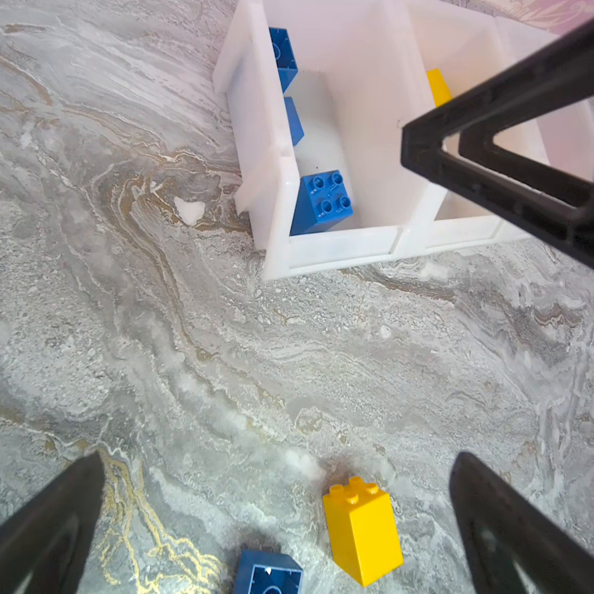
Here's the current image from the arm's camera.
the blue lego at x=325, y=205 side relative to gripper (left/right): Right
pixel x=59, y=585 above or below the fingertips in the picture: Below
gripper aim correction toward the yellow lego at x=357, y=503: Right by 5.1 cm, down by 13.4 cm
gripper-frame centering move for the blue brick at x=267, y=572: Left by 0.4 cm, down by 14.7 cm
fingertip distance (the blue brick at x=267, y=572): 15.4 cm
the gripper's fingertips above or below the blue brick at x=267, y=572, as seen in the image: Above
